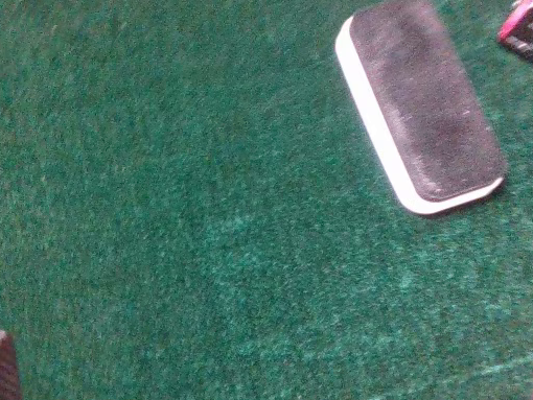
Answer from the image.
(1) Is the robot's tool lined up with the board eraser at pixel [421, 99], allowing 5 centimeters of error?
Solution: no
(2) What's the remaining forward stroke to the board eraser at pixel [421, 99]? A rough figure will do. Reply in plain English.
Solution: Measured along the approach axis, the fingertips are short of the board eraser at pixel [421, 99] by 0.26 meters.
